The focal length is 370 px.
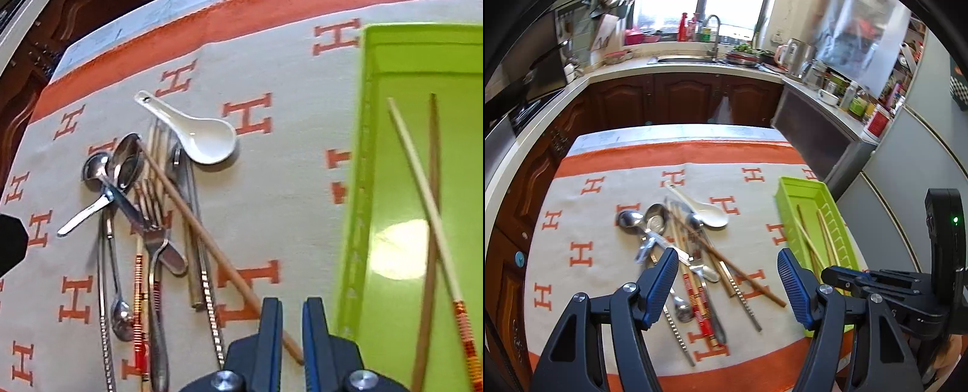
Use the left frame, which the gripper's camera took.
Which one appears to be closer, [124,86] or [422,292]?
[422,292]

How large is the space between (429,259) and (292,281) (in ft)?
0.286

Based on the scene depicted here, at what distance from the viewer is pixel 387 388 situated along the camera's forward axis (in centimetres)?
7.0

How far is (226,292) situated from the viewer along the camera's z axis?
0.244m

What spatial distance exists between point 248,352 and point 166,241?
199 mm

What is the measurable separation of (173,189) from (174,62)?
17.8 centimetres

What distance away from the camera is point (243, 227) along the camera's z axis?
26.1 cm

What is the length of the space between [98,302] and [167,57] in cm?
28.0

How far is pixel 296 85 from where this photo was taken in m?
0.302

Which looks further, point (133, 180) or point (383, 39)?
point (133, 180)

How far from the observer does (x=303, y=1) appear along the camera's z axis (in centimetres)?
35.8

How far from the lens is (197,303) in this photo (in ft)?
0.806

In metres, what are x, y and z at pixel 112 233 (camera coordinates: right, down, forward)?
(-0.117, 0.032, 0.314)

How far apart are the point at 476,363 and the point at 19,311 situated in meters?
0.417

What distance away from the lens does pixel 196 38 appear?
401 mm

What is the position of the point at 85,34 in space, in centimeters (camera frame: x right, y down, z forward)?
(-42.0, -42.4, 83.5)

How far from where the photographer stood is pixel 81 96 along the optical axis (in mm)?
464

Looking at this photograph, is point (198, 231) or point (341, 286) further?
point (198, 231)

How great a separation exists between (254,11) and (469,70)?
24.7 cm

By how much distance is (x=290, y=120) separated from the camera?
28.7 centimetres

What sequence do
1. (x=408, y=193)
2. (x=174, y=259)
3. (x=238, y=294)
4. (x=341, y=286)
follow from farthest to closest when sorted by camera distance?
(x=174, y=259)
(x=238, y=294)
(x=408, y=193)
(x=341, y=286)

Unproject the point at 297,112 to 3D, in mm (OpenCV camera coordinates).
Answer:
(44, -68, 288)

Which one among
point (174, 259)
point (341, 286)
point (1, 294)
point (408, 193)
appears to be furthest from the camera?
point (1, 294)
